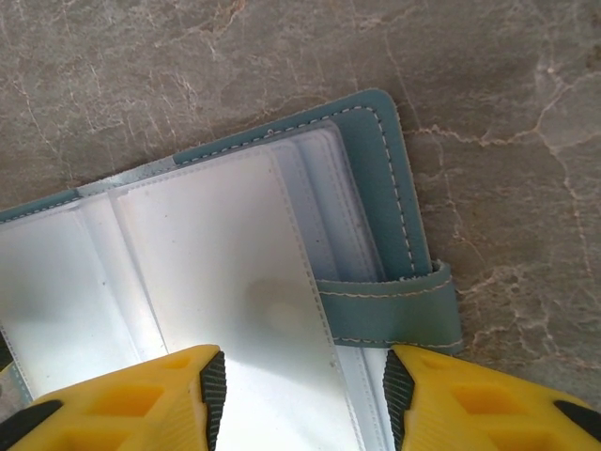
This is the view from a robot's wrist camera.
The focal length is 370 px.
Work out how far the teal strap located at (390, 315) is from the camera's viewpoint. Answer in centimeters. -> ~8.2 cm
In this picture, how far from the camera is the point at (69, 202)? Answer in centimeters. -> ~11.1 cm
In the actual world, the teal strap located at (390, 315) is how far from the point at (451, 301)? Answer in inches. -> ~0.6 in
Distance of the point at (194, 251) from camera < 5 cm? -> no
